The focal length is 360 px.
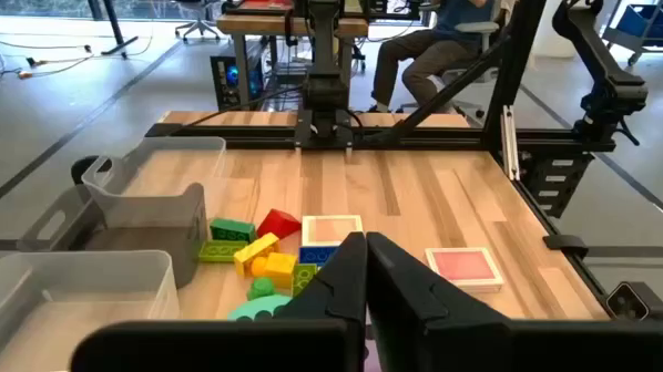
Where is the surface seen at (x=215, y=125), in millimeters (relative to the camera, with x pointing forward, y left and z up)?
(832, 268, 140)

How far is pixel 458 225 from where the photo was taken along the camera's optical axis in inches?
22.85

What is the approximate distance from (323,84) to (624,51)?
15.454 feet

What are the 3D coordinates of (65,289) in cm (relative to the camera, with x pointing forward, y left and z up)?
(44.7, 33.1, -12.9)

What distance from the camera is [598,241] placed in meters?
1.765

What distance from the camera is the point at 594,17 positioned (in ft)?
2.639

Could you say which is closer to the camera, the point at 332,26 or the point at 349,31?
the point at 332,26

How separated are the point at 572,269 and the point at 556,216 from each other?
0.414 m

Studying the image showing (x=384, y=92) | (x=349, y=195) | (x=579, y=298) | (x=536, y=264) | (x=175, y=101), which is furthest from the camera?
(x=175, y=101)

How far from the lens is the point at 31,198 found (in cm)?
197.4

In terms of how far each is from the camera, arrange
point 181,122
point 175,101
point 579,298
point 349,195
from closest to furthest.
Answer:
point 579,298
point 349,195
point 181,122
point 175,101

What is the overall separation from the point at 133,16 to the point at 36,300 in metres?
5.260

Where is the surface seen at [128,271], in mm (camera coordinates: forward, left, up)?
(435, 246, -104)

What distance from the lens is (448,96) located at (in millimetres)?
702

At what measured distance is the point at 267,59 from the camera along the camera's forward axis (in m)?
2.997

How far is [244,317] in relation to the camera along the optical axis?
0.348 meters

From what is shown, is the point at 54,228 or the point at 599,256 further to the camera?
the point at 599,256

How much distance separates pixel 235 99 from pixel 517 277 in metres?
2.358

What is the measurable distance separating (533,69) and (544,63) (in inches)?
12.34

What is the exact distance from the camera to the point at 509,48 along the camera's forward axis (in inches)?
25.26

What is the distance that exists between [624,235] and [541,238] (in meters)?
1.721

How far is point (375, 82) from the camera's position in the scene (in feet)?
7.951

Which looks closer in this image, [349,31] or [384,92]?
[349,31]
